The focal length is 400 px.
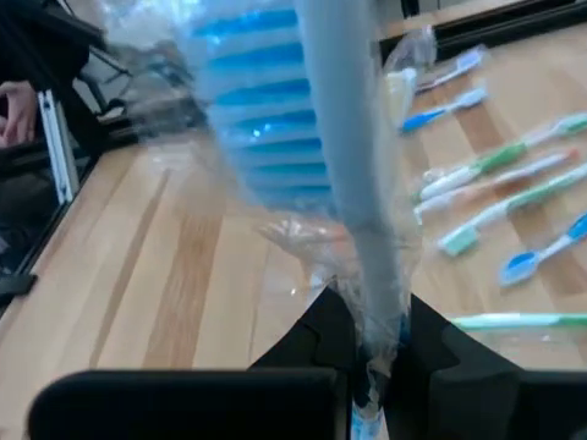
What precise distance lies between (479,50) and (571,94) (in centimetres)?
13.8

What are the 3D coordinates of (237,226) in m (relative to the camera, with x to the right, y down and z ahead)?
(-0.054, 0.007, 0.400)

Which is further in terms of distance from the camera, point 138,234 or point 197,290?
point 138,234

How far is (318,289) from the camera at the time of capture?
31.4cm

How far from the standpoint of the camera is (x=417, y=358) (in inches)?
2.42

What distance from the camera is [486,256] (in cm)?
28.5

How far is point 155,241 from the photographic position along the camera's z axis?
0.42 meters

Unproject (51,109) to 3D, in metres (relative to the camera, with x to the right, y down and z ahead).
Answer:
(-0.317, -0.146, 0.546)

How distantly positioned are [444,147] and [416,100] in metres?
0.10

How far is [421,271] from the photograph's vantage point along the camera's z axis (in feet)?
0.97

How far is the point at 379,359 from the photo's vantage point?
0.08m

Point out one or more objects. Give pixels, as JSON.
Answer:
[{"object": "blue-bristled brush", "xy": [343, 183]}]

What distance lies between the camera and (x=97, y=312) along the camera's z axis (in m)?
0.38

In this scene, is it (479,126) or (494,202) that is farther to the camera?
(479,126)

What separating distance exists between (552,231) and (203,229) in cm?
31.4

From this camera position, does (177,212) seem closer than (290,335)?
No

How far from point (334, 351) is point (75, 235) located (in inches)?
19.24

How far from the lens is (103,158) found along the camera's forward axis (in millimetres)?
601
